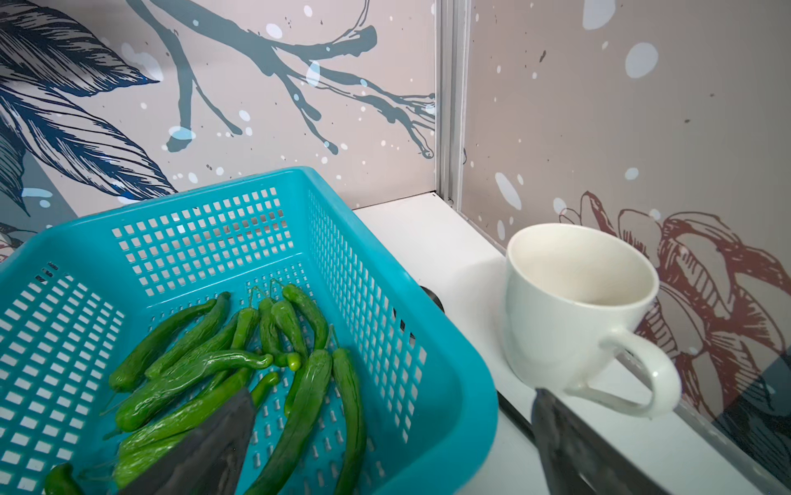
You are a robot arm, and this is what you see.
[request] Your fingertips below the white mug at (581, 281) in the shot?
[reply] yes
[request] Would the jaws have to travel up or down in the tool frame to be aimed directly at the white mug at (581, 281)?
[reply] down
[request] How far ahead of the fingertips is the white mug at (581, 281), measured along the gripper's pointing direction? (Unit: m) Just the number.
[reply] 0.112
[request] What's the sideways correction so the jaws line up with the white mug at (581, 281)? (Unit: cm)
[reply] 13.9 right
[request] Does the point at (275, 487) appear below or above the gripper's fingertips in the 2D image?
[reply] below
